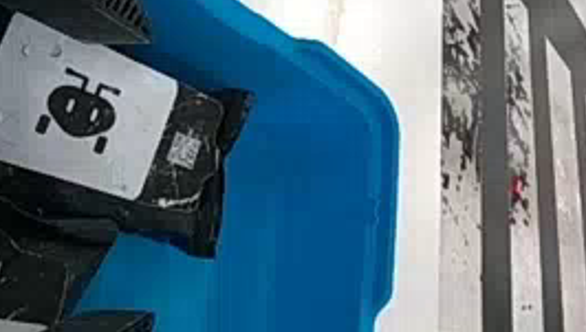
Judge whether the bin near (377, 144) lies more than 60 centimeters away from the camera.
No.
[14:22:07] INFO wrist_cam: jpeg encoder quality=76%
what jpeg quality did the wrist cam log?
The log shows a JPEG quality of 76%.
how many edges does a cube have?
A cube has 12 edges.
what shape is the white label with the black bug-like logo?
It's roughly rectangular.
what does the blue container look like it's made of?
It looks like molded plastic.
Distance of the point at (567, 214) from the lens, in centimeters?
302 centimeters.
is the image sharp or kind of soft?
It's fairly soft and low-res, with fine details smeared.
